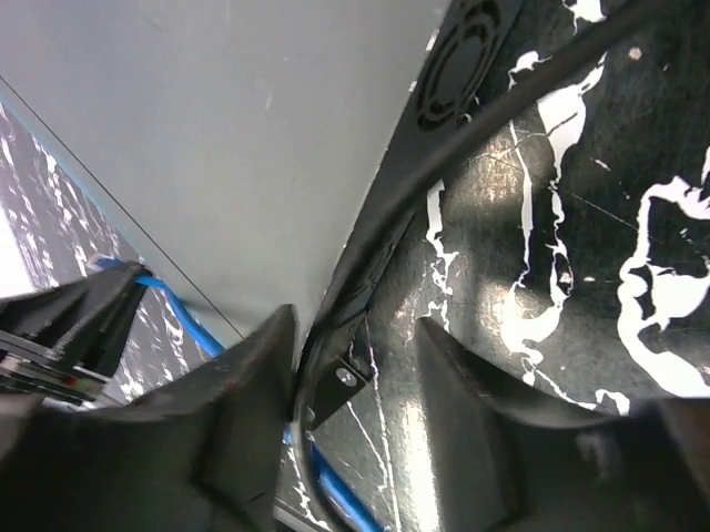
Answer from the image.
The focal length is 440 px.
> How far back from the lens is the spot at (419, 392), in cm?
about 20.3 centimetres
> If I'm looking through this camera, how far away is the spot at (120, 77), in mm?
about 196 millimetres
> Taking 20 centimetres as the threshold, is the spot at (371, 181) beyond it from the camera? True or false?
false
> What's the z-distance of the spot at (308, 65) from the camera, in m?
about 0.128 metres
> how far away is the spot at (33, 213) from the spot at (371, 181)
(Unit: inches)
about 20.1 inches
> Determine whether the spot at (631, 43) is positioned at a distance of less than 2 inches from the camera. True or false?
false
